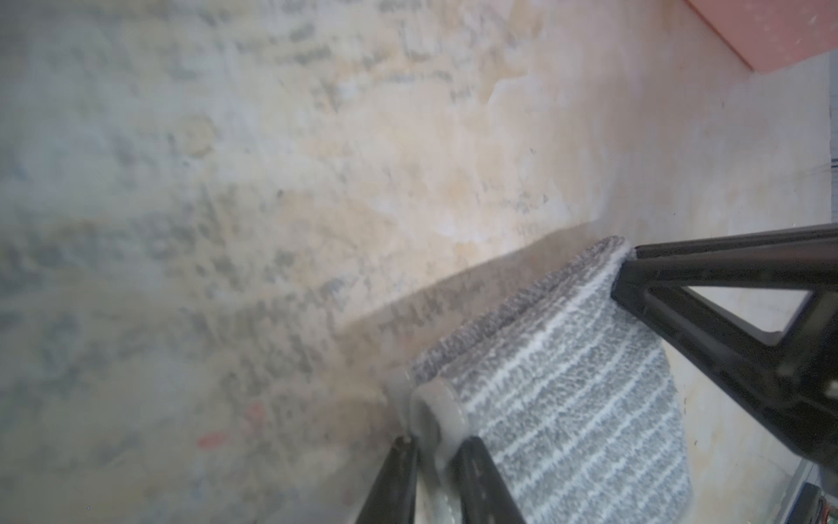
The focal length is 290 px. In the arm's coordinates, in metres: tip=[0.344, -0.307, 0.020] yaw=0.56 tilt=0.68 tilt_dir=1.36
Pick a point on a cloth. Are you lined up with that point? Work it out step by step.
Cloth: at (551, 379)
Spot straight below the gripper: (426, 439)
Error right in the picture ≈ 0.048 m
Error up in the picture ≈ 0.014 m
Picture right, in the arm's axes = (cos(yaw), sin(yaw)) = (cos(0.56), sin(0.56)) = (0.847, 0.531)
Picture up, in the arm's axes = (-sin(yaw), cos(yaw)) = (-0.531, 0.847)
Move = error right × picture right + error up × picture up = 0.048 × (0.847, 0.531) + 0.014 × (-0.531, 0.847) = (0.033, 0.037) m
New position = tip + move = (0.344, -0.307) + (0.033, 0.037) = (0.377, -0.270) m
Length of the move = √(0.033² + 0.037²) = 0.050 m
Lined up (within 0.02 m)? 0.050 ≥ 0.02, so no
